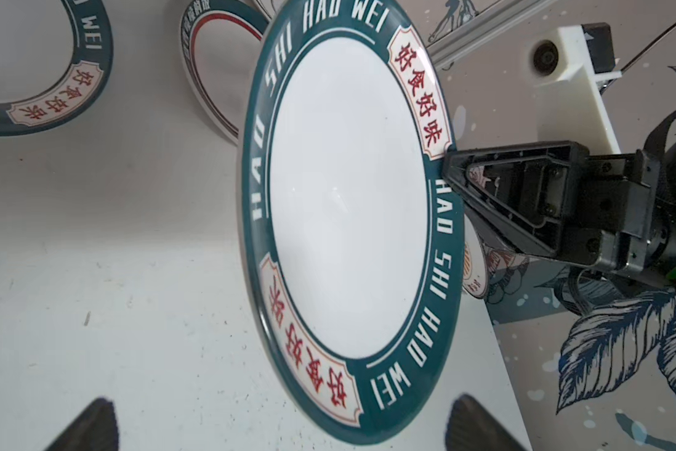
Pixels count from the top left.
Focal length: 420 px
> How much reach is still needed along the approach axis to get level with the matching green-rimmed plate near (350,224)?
9.3 cm
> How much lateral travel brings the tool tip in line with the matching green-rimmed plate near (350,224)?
right 3.3 cm
